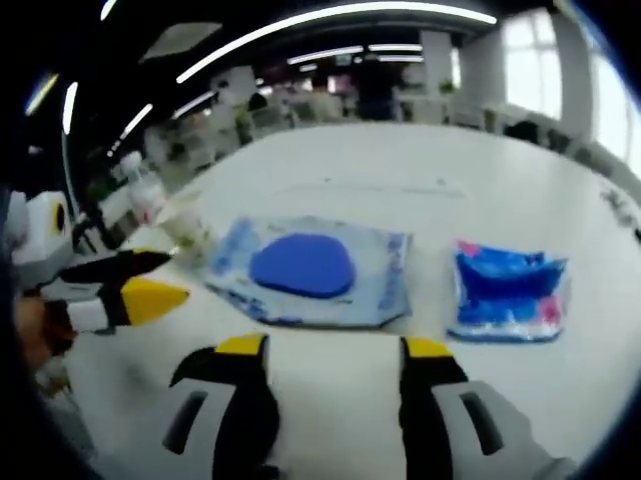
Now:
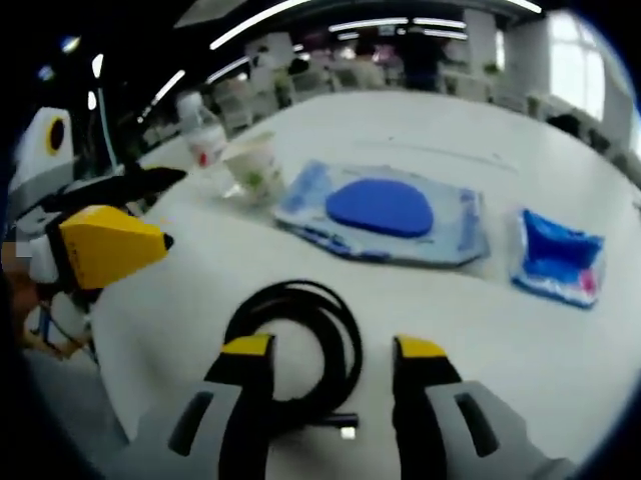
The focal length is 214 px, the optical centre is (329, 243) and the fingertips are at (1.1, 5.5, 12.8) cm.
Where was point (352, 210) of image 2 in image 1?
[271, 272]
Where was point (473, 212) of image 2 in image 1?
[397, 264]
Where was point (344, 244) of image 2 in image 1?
[261, 309]
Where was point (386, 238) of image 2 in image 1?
[303, 300]
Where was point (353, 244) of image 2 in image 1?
[270, 309]
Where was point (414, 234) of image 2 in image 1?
[331, 294]
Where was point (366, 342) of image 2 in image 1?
[283, 404]
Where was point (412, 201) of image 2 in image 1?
[332, 256]
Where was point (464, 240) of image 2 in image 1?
[386, 297]
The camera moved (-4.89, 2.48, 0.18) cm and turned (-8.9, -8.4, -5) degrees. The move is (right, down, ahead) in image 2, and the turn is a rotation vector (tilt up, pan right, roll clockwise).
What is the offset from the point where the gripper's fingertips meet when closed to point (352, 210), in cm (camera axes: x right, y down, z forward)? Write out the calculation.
Match in image 1: (271, 272)
Lens distortion: small
Corrected for the turn = (271, 272) rotated by (8.9, 8.4, 5) degrees = (303, 235)
Shift in x = 303 − 352 = -49 px
Pixels from centre = 303 − 329 = -26 px
Depth = (focal length × move right − pixels from centre × move ahead) / shift = (214 × (-4.89) − (-26) × 0.18) / (-49) = (-1046.46 − (-4.68)) / (-49) = -1041.78 / (-49) = 21.3 cm
Right of the camera = (x − centre x) × depth / focal length = (352 − 329) × 21.3 / 214 = 2.3 cm
Down from the camera = (y − centre y) × depth / focal length = (210 − 243) × 21.3 / 214 = -3.3 cm
Offset = (right, down, depth) − fingertips = (2.3, -3.3, 21.3) − (1.1, 5.5, 12.8) = (1.2, -8.8, 8.5) cm
If I closed now, would that point be between the fingertips? no
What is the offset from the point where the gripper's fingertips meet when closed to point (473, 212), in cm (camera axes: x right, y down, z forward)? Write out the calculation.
Match in image 1: (397, 264)
Lens distortion: too large to triangulate
Depth by eye ≈ 16.4 cm
Right of the camera ≈ 13.3 cm
Down from the camera ≈ -2.9 cm
Offset = (right, down, depth) − fingertips = (13.3, -2.9, 16.4) − (1.1, 5.5, 12.8) = (12.2, -8.4, 3.6) cm
If I closed now, would that point be between the fingertips? no
